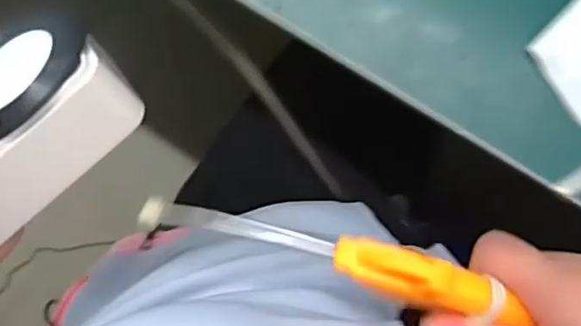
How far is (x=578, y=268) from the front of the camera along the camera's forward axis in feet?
0.897

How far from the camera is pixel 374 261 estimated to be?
275 mm

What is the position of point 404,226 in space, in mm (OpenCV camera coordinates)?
(79, 45, 441)

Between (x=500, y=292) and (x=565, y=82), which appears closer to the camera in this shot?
(x=500, y=292)

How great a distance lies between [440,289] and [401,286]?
1.6 cm

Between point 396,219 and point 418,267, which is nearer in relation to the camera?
point 418,267

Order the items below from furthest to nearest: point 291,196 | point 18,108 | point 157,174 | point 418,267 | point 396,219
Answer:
point 157,174 > point 291,196 > point 396,219 > point 18,108 > point 418,267

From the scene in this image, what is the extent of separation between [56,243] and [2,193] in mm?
668

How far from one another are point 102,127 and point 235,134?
0.784 ft

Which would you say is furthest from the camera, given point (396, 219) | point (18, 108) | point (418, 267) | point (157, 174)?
point (157, 174)

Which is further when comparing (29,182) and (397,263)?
(29,182)

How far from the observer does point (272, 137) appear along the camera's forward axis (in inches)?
22.58

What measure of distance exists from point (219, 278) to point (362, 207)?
167 millimetres

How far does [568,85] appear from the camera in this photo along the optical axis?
35.7 cm

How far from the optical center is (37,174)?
33.8 centimetres

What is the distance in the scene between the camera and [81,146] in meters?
0.344

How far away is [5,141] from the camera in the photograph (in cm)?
31.1

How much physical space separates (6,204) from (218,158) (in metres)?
0.261

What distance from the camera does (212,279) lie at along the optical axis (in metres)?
0.367

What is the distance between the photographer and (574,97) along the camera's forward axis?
14.08 inches

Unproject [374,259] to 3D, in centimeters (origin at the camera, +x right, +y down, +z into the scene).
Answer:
(3.7, 4.3, 27.5)

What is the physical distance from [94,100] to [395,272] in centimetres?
18.7

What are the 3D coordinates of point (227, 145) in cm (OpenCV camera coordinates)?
(-5.9, -1.6, 57.4)
